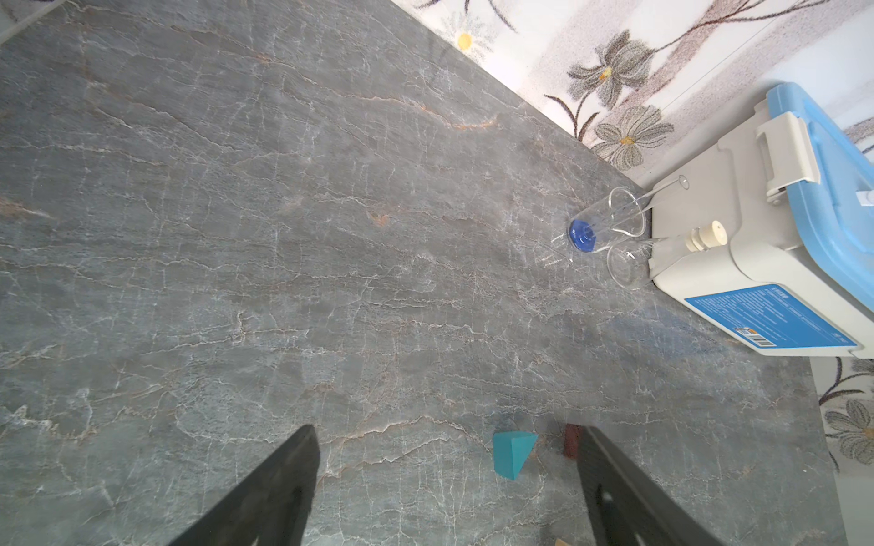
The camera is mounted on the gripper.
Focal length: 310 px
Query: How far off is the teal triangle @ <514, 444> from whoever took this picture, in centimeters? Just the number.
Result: 25.7
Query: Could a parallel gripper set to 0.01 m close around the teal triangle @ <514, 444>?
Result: No
